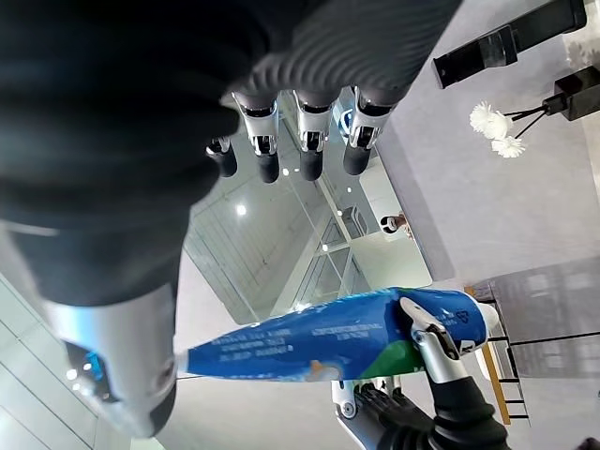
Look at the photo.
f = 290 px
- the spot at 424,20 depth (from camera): 7.0 cm
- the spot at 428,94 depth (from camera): 50.9 cm
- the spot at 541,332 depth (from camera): 62.3 cm
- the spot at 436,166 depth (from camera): 55.6 cm
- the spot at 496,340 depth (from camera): 57.6 cm
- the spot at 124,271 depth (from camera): 6.1 cm
